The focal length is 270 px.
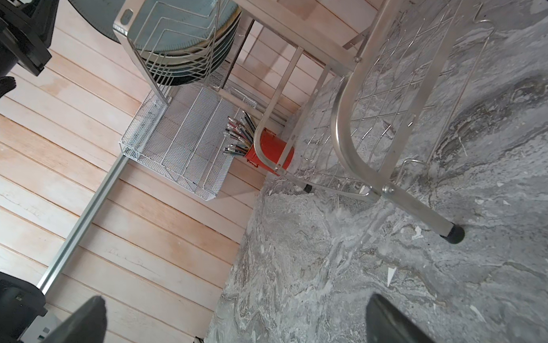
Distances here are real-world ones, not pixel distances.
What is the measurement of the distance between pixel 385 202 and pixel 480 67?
173 millimetres

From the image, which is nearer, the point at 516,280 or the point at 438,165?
the point at 516,280

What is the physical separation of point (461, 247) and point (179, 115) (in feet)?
2.433

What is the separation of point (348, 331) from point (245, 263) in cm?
40.6

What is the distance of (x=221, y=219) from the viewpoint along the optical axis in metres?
0.865

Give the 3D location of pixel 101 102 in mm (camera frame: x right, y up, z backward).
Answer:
(-562, 210, -780)

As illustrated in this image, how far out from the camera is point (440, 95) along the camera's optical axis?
1.201 feet

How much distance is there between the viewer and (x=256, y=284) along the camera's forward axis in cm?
57.5

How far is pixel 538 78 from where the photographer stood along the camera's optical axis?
0.884 ft

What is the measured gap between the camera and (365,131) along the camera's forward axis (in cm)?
48.3

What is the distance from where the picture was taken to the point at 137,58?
22.3cm

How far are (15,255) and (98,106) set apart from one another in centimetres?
45.3

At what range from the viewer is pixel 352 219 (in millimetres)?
400

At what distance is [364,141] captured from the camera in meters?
0.467

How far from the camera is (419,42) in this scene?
0.461 metres

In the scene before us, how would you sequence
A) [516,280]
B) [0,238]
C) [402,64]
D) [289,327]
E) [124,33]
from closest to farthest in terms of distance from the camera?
[124,33] → [516,280] → [289,327] → [402,64] → [0,238]

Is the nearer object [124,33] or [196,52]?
[124,33]

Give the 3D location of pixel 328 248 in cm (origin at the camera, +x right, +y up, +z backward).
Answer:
(7.6, -10.6, -41.7)

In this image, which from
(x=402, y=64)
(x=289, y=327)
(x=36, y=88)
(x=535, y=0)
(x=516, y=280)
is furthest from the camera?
(x=36, y=88)

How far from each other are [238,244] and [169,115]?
44.5 centimetres

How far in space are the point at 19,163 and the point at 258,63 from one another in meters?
0.764

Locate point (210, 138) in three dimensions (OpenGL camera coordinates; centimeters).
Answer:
(-19.8, 9.4, -78.2)

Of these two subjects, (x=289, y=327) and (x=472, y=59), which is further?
(x=289, y=327)
